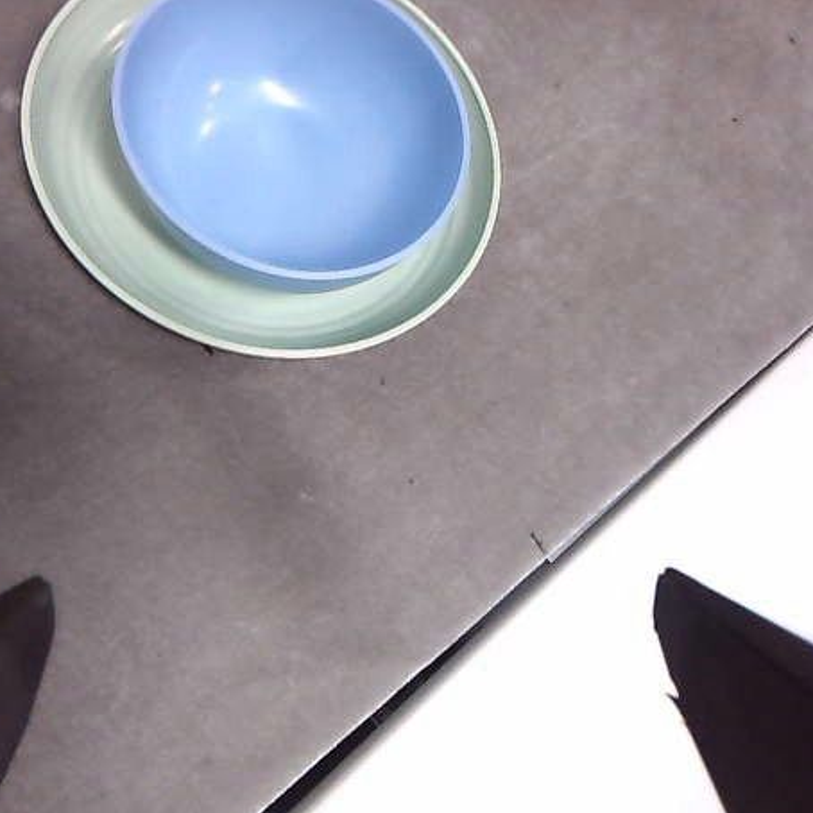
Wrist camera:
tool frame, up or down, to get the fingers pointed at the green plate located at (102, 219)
up
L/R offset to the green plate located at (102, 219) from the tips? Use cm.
10.5 cm left
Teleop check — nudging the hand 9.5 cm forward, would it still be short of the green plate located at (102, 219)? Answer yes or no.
yes
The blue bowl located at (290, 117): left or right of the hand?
left
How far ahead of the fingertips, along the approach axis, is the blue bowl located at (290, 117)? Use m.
0.286 m
